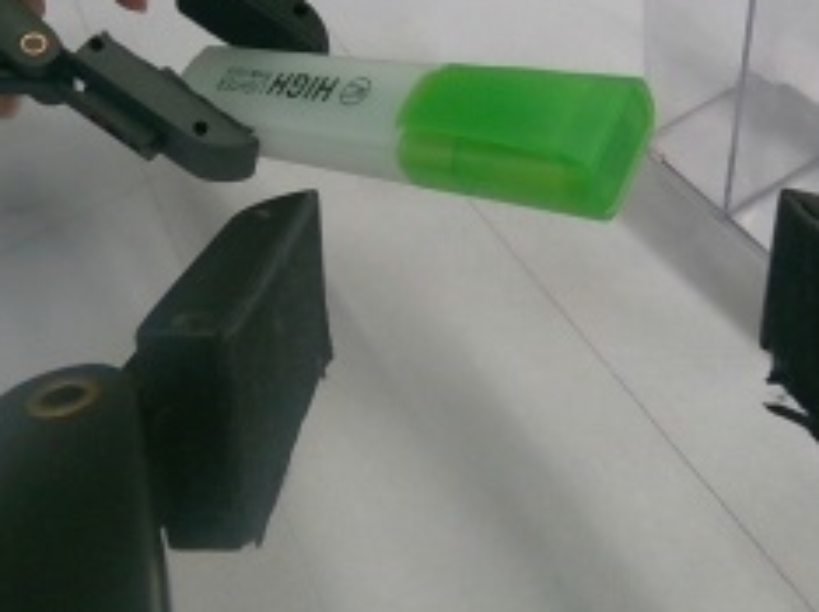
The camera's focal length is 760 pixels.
Determine the physical width of the green highlighter seen at (526,138). Give it in cm. Answer in JSON.
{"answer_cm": 2}

Estimate depth: the green highlighter seen at (526,138). Give it in cm. Answer in JSON.
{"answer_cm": 13}

